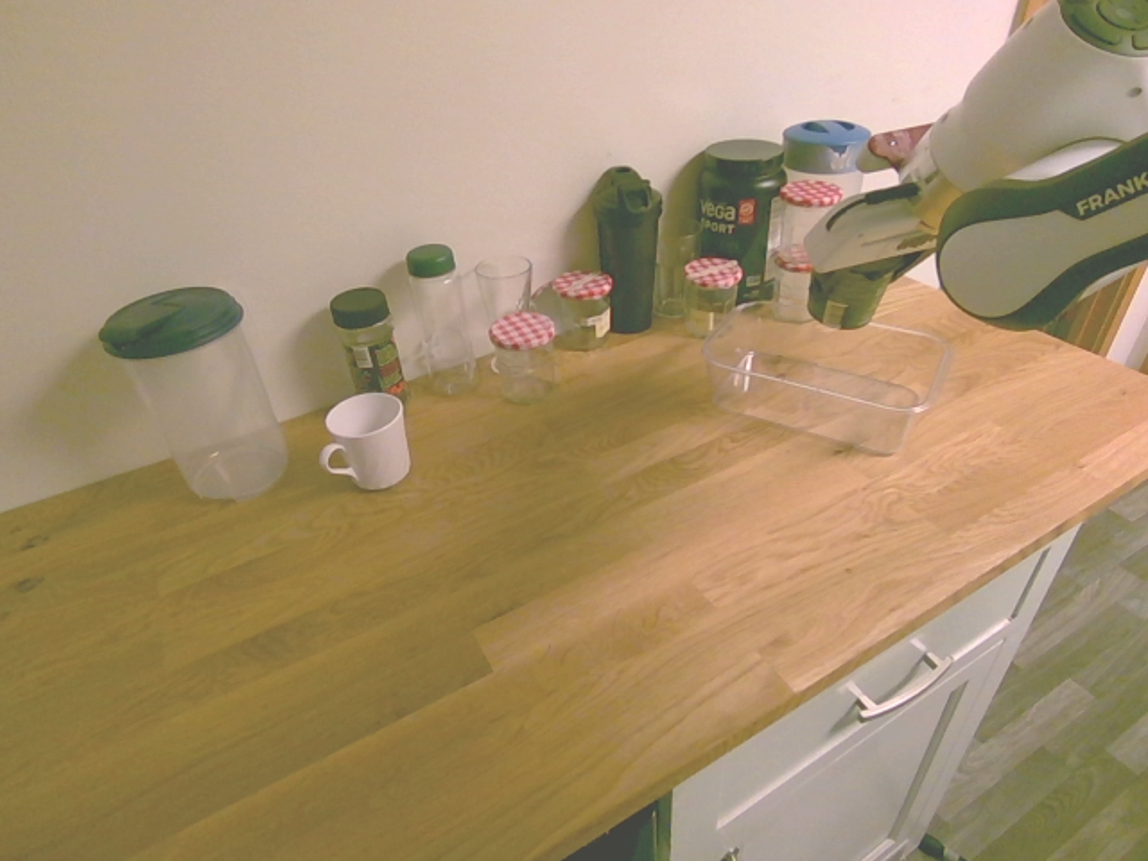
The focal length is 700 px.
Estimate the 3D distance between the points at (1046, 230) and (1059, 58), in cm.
12.0
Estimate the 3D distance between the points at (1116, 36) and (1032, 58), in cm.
4.3
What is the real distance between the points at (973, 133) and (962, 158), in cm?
2.2
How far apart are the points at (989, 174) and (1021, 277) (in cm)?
13.4
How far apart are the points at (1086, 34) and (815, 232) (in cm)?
22.9
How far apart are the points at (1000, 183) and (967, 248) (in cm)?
4.1
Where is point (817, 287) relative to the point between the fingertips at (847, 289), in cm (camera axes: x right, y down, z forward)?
-4.1, 0.3, -2.3
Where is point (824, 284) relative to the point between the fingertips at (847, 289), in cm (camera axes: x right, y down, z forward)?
-4.1, 0.3, -4.3
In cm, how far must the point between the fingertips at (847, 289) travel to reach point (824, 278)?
6.3
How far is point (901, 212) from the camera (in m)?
0.59
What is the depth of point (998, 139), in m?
0.49
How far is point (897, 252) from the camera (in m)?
0.65
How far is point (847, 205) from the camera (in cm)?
58.7
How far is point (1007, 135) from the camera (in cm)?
48.5
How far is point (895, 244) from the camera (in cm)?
62.8
